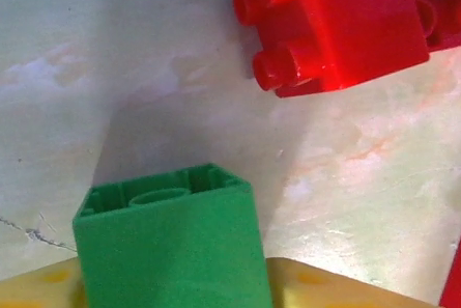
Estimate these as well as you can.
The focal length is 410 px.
[request] What depth does the camera see the green lego @ x=171, y=276 at? Answer in a sentence.
[reply] Measured from the camera, the green lego @ x=171, y=276 is 6.9 cm away.
